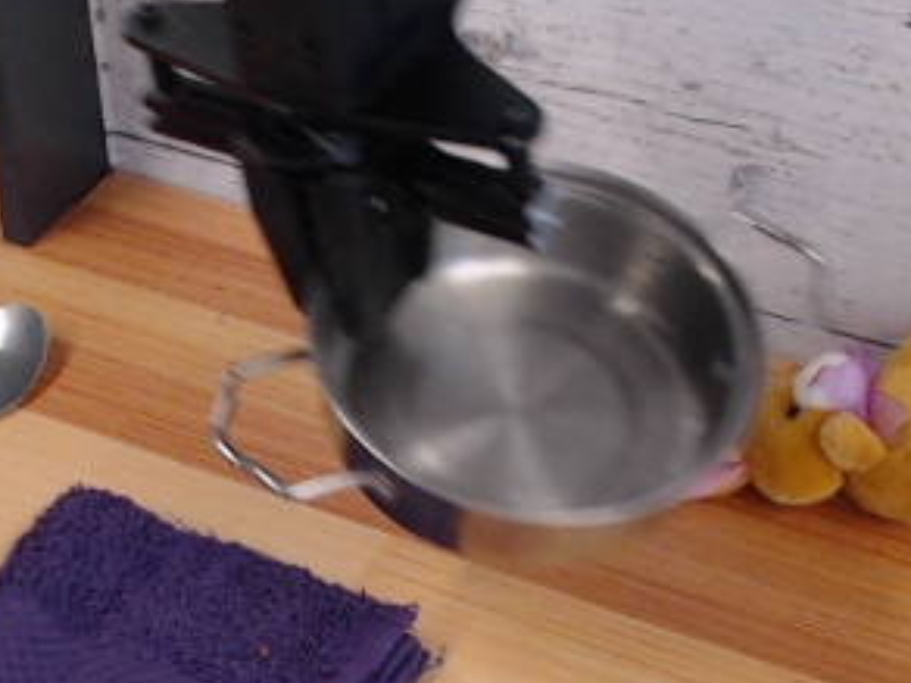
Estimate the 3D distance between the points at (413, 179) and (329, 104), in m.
0.025
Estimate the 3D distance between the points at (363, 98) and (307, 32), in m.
0.020
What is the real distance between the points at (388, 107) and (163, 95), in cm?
6.8
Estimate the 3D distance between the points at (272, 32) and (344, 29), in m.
0.016
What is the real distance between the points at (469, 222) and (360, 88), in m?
0.036
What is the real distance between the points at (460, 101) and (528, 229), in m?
0.029
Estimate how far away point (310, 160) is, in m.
0.409
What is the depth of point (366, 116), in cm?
38.0
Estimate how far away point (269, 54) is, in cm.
38.1
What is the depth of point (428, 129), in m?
0.375
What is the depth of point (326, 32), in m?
0.367
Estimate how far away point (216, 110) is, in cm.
41.8
